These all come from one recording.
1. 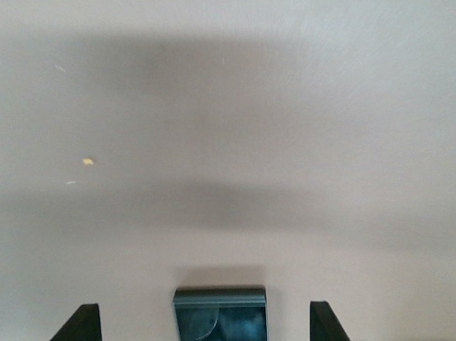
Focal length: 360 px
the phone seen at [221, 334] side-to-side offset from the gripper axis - Right 0.6 centimetres
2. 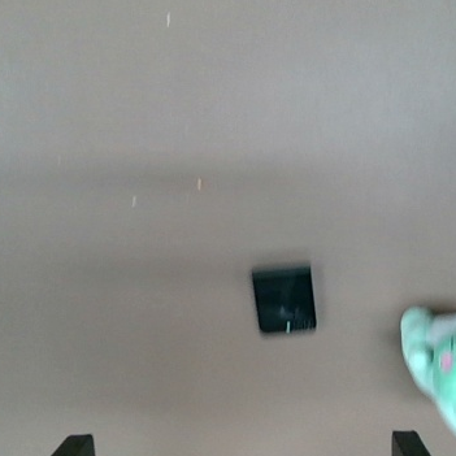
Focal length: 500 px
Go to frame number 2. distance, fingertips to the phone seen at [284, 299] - 44.4 centimetres
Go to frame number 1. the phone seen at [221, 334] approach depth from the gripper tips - 11.4 centimetres
